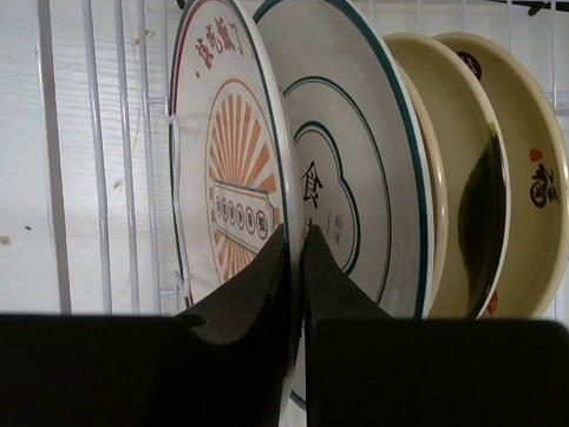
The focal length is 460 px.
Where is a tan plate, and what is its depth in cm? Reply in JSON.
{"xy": [538, 162], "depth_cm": 18.0}
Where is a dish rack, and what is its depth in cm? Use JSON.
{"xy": [431, 6], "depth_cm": 30.3}
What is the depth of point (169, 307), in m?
0.292
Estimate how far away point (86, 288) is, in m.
0.285
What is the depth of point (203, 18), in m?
0.188
